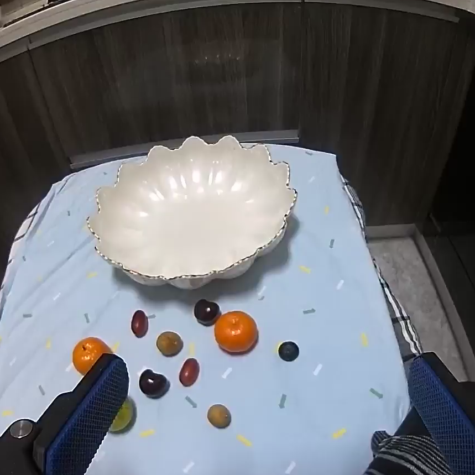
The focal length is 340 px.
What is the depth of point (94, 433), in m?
0.080
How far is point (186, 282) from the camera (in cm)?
36.6
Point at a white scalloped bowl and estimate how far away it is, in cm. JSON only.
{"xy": [187, 216], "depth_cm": 50.3}
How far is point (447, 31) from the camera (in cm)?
55.8
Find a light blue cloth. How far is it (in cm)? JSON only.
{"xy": [295, 445], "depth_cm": 29.6}
